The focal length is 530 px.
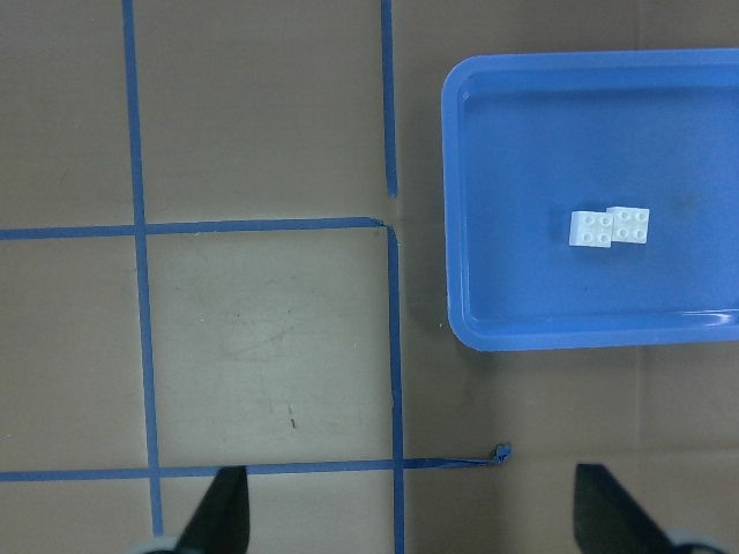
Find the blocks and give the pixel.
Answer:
(609,227)

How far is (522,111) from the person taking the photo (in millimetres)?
506

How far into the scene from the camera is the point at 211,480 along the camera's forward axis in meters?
0.531

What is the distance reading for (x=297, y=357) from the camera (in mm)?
522

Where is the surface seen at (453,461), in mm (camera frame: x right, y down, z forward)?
(78, 184, 531)

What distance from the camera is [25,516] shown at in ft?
1.743

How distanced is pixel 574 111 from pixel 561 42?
0.215ft

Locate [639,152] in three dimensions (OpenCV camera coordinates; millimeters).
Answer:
(253, -118, 510)

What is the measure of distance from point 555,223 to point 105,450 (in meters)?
0.495

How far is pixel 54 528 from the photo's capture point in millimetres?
533

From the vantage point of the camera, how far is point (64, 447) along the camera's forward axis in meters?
0.526

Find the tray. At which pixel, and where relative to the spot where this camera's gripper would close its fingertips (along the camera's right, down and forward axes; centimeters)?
[520, 301], offset (13.0, -3.3, 36.1)

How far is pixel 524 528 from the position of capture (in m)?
0.538

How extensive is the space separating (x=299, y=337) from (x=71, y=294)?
22.4cm

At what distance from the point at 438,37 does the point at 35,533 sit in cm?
62.9

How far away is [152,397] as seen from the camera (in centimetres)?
52.4
